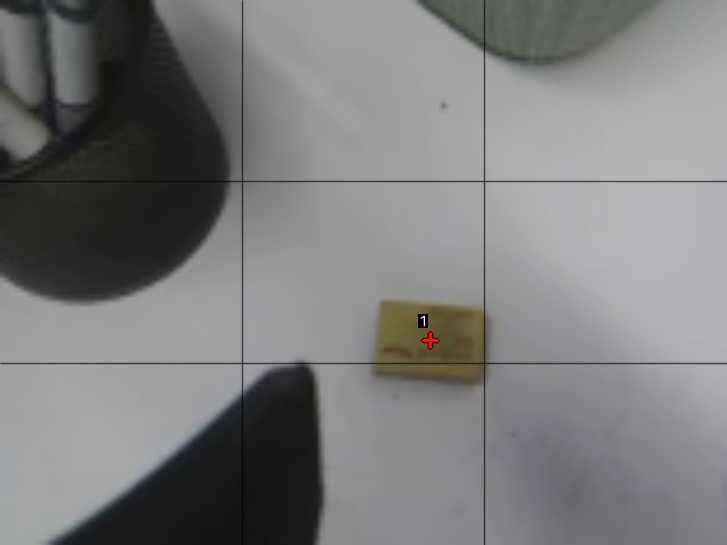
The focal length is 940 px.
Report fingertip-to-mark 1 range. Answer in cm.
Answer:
16.6
